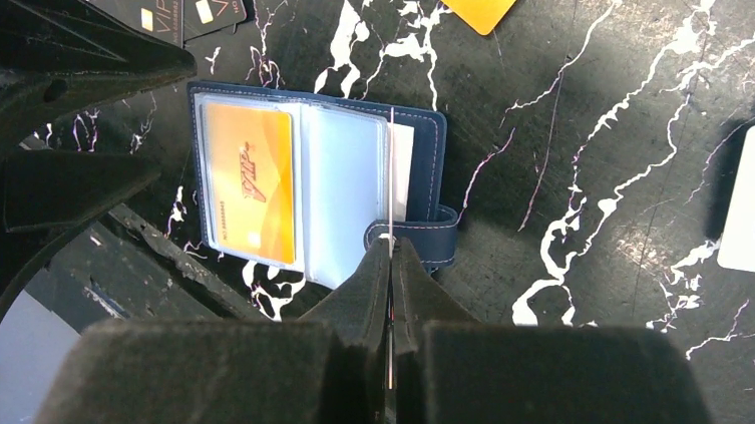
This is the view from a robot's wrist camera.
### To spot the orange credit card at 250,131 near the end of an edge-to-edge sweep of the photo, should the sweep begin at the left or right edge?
right

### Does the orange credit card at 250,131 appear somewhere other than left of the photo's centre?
no

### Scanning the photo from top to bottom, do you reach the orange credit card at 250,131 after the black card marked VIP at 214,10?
yes

